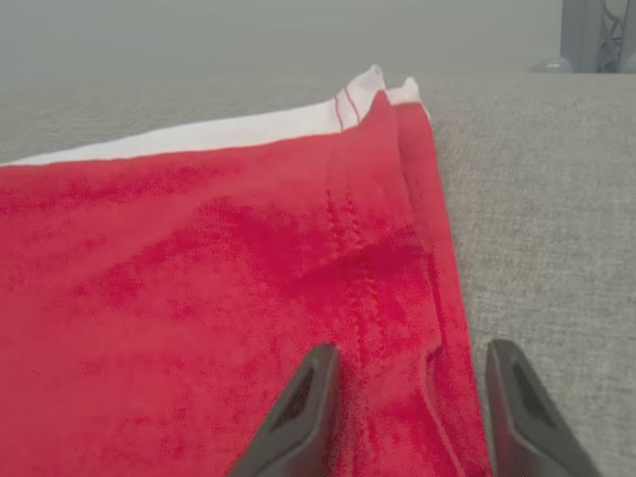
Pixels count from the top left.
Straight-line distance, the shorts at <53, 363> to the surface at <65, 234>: 42 mm.
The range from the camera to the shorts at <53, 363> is 119 mm.
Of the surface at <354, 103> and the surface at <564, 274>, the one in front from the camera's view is the surface at <564, 274>.
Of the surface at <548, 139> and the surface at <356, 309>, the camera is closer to the surface at <356, 309>.
